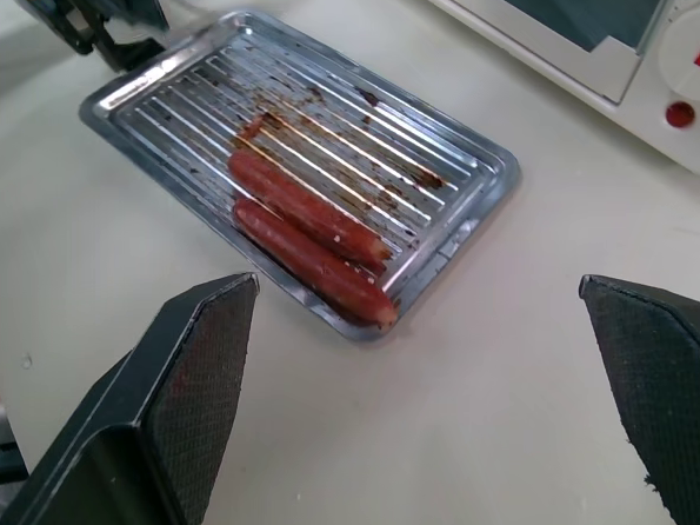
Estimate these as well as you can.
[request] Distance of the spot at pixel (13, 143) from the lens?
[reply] 0.294 m
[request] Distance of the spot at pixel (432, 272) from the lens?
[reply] 0.230 m
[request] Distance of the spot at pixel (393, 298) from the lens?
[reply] 0.223 m
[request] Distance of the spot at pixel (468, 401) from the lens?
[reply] 0.193 m
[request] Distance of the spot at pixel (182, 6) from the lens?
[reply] 0.368 m
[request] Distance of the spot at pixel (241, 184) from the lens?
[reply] 0.265 m
